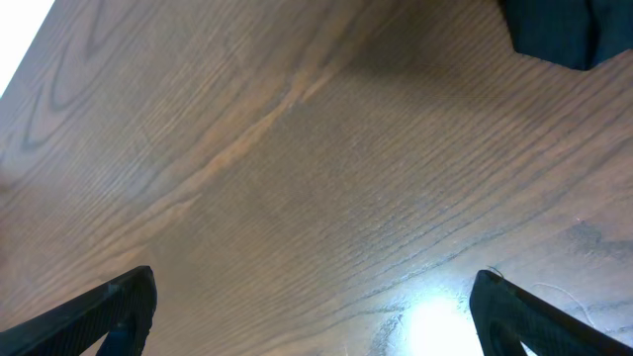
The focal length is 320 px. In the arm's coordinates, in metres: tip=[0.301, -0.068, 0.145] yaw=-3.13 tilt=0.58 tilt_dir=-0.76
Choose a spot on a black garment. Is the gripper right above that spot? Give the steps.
Black garment: at (559, 28)
Where the gripper would land: (406, 217)
Gap right in the image ≈ 0.087 m
Gap up in the image ≈ 0.118 m
Image right, in the arm's axes = (cos(yaw), sin(yaw)) = (cos(-3.13), sin(-3.13)) = (-1.000, -0.012)
Image up, in the arm's axes = (-sin(yaw), cos(yaw)) = (0.012, -1.000)
Move = gap right · image right + gap up · image up = 0.087 · (-1.000, -0.012) + 0.118 · (0.012, -1.000) = (-0.086, -0.119) m
Goal = tip + move = (0.301, -0.068) + (-0.086, -0.119) = (0.215, -0.187) m
Length of the move = √((-0.086)² + (-0.119)²) = 0.147 m
Lined up (within 0.02 m)? 0.147 ≥ 0.02, so no
